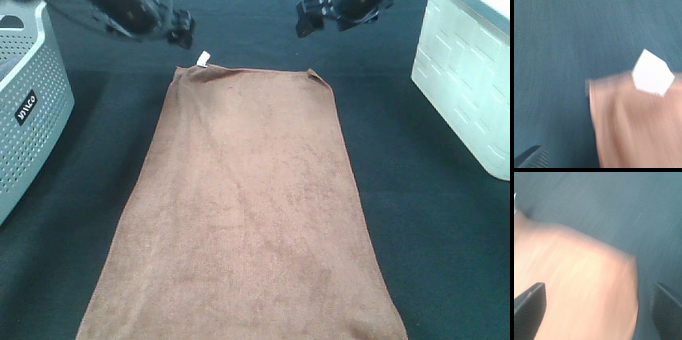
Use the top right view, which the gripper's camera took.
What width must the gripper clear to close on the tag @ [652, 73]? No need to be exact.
Width-wise, the tag @ [652, 73] comes in at 4 centimeters.
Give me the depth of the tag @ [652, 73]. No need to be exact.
The tag @ [652, 73] has a depth from the camera of 27 centimeters.
